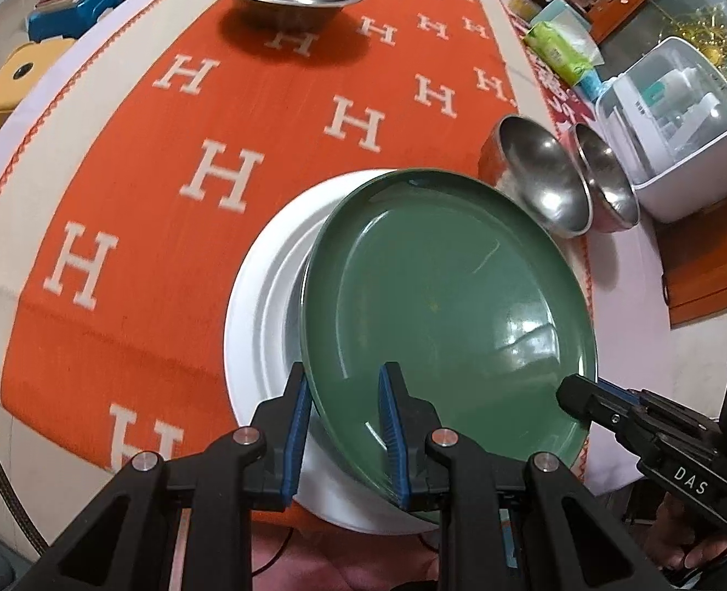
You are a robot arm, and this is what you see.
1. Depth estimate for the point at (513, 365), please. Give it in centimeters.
16.3
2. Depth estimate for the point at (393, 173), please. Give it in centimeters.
16.0
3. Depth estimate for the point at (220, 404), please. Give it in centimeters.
15.9
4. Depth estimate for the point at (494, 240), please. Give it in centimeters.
18.6
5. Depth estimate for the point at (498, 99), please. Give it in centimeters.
33.0
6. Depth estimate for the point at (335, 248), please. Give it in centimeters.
14.4
